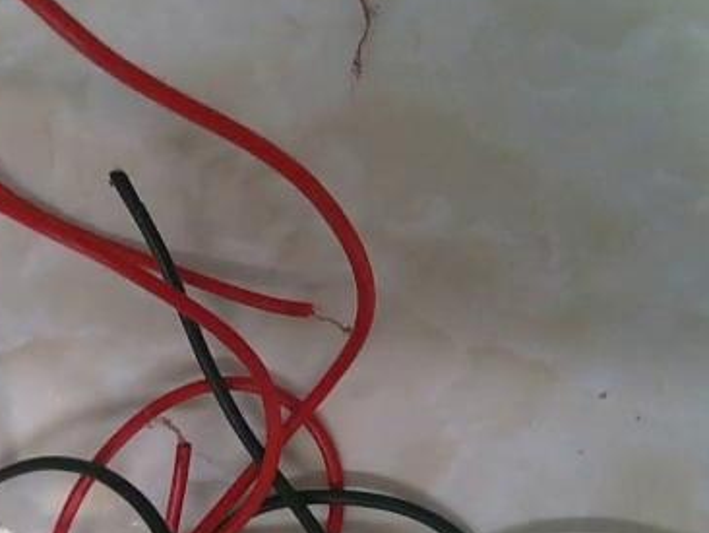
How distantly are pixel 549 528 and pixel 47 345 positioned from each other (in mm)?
119

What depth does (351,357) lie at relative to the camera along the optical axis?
0.540 feet

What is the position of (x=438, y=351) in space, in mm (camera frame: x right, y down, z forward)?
(18, 18, 164)

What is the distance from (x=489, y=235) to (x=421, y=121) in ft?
0.091

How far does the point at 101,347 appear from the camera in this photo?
16.9 cm

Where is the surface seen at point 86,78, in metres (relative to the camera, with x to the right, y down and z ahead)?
(-0.060, -0.042, 0.168)

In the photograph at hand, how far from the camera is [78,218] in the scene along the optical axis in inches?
6.65

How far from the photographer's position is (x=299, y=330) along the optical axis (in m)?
0.166

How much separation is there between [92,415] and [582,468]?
10.9 cm

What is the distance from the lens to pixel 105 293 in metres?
0.169

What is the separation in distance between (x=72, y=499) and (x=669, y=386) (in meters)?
0.132

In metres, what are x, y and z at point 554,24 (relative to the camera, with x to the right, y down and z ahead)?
(0.040, -0.048, 0.162)

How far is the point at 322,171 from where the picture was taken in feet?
0.542

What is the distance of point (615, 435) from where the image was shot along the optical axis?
0.530ft

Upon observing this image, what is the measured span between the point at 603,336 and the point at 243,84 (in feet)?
0.303

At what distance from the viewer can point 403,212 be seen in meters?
0.164

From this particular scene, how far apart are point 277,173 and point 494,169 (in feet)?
0.149

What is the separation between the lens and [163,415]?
0.552 feet
